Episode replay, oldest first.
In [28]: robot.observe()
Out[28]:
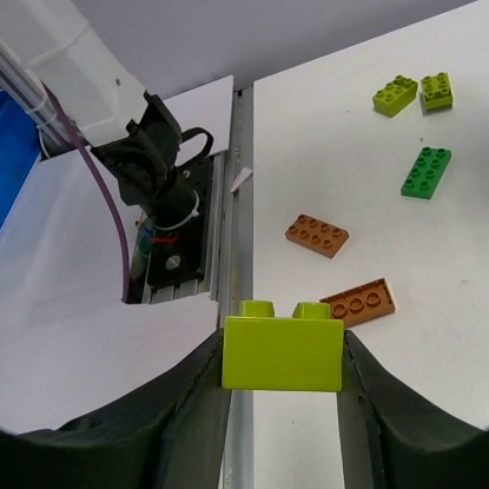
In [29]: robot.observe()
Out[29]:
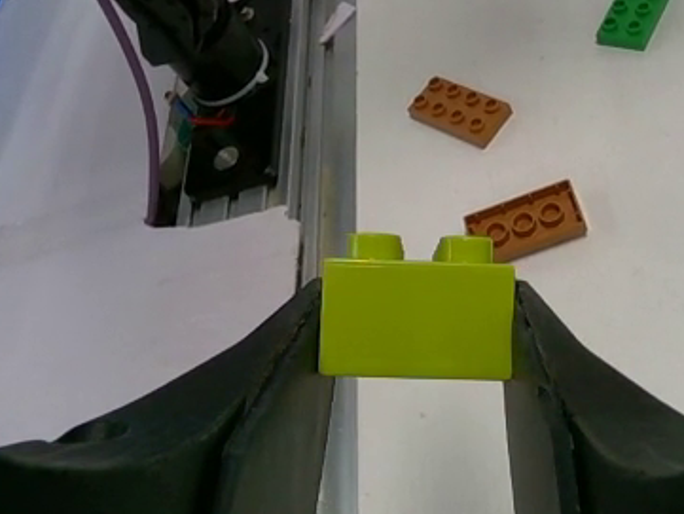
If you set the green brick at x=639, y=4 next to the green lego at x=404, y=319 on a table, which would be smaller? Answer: The green lego.
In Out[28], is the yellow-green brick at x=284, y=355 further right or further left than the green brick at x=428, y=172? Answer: Left.
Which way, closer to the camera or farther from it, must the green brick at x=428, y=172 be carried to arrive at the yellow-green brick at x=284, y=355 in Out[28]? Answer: Closer.
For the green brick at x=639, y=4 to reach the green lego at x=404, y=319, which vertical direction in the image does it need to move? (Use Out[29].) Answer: Down.
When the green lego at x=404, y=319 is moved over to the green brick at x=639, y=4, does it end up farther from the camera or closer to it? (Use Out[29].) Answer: Farther.
